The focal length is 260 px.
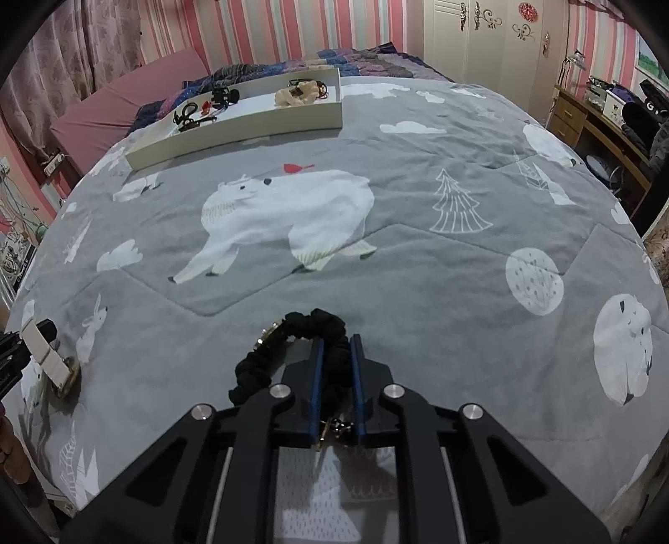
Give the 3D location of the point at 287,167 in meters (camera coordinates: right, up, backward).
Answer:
(-0.046, 0.103, -0.229)

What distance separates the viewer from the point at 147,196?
0.787ft

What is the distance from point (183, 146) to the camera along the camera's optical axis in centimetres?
27.3

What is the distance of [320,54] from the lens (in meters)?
1.750

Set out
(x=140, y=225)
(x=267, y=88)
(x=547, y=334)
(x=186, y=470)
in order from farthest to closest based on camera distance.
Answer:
(x=267, y=88) > (x=140, y=225) > (x=547, y=334) > (x=186, y=470)

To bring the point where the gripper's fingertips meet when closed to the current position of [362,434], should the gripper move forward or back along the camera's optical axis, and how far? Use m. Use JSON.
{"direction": "back", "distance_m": 0.069}

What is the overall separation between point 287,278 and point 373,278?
5.3 centimetres

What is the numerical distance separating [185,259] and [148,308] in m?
0.048

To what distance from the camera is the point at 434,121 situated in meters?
0.278

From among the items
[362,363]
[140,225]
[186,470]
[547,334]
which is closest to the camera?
[186,470]

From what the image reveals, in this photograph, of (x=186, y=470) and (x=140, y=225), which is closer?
(x=186, y=470)

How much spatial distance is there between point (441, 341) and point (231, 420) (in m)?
0.110

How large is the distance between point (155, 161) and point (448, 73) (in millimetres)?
2443

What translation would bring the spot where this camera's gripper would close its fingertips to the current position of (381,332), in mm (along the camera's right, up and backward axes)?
(24, 6, -6)

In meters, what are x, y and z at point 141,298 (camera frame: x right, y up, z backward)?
(-0.150, -0.018, -0.158)

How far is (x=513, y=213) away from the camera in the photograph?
0.179 metres

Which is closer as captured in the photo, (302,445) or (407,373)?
(302,445)

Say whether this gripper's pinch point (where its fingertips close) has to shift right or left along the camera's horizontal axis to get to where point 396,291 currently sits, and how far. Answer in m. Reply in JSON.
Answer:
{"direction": "right", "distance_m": 0.035}

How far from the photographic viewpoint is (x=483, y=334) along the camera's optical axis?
0.127m

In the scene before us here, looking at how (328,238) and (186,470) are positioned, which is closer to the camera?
(186,470)

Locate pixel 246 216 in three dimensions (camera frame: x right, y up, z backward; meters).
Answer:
(-0.071, 0.047, -0.195)

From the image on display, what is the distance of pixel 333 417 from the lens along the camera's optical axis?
108 mm

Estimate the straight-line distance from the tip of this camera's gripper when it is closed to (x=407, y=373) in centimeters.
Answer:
4.0

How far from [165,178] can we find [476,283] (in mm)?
345

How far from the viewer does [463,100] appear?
33.4 centimetres

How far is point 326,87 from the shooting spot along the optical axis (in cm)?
36.5

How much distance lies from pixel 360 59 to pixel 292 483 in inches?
89.80
